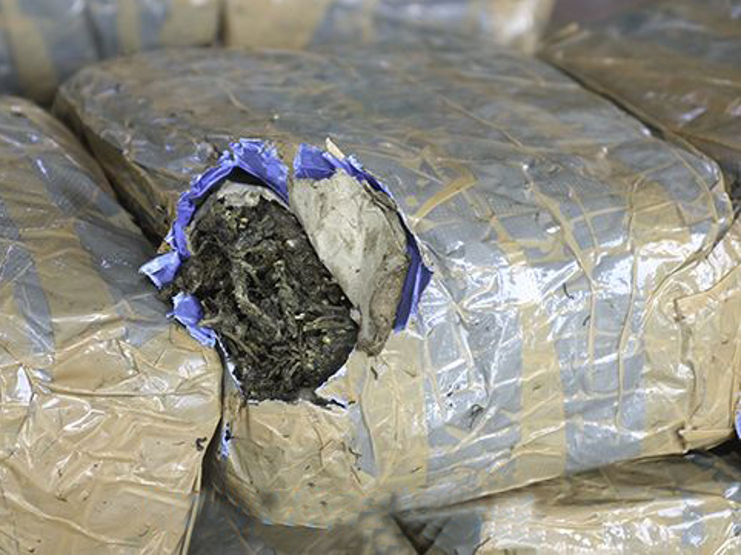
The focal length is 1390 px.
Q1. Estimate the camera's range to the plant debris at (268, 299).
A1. The plant debris at (268, 299) sits 479 mm from the camera.

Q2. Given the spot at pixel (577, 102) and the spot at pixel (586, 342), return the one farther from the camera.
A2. Of the spot at pixel (577, 102) and the spot at pixel (586, 342), the one farther from the camera is the spot at pixel (577, 102).

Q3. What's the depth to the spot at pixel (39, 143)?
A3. From where the picture was taken, the spot at pixel (39, 143) is about 555 mm away.

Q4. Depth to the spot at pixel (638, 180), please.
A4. The spot at pixel (638, 180) lies at roughly 530 mm from the camera.

